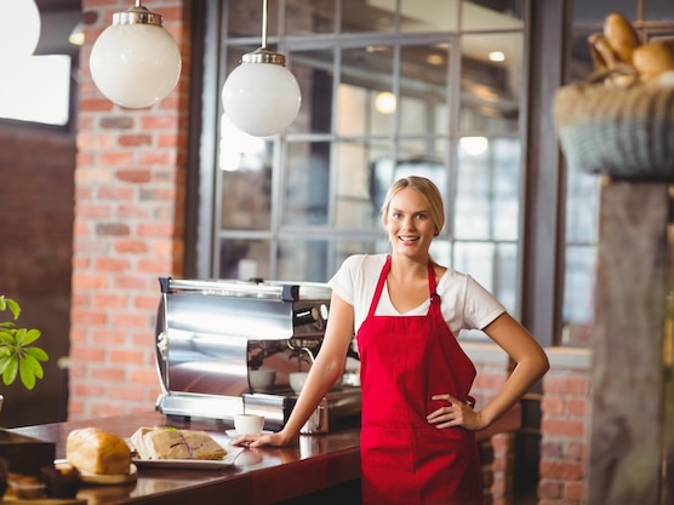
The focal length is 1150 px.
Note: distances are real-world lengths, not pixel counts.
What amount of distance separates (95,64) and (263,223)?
2234mm

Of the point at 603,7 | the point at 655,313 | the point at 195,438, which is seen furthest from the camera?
the point at 603,7

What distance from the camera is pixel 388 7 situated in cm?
494

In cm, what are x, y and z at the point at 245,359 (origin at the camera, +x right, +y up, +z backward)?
(-28, -33, -355)

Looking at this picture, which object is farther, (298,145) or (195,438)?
(298,145)

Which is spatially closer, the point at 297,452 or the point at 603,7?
the point at 297,452

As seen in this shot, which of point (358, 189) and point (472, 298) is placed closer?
point (472, 298)

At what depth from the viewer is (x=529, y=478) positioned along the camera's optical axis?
4745 millimetres

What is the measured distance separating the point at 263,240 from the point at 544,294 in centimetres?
132

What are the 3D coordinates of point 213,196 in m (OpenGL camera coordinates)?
(-0.56, 0.26, -5.25)

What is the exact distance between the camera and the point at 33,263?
10271 millimetres

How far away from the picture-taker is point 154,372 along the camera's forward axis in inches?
203

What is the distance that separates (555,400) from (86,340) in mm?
2178

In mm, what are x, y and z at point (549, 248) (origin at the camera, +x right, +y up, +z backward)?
(861, 15, -4648)

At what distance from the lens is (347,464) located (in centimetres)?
322

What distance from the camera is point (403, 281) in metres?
3.25

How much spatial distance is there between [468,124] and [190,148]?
130 centimetres

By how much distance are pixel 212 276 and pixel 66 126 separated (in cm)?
576

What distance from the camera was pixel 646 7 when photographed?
4508 millimetres

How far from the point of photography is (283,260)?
203 inches

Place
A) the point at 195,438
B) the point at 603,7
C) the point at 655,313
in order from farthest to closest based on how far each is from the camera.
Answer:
the point at 603,7 > the point at 195,438 > the point at 655,313

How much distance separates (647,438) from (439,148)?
3.31 metres

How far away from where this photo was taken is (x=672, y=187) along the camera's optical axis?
67.6 inches
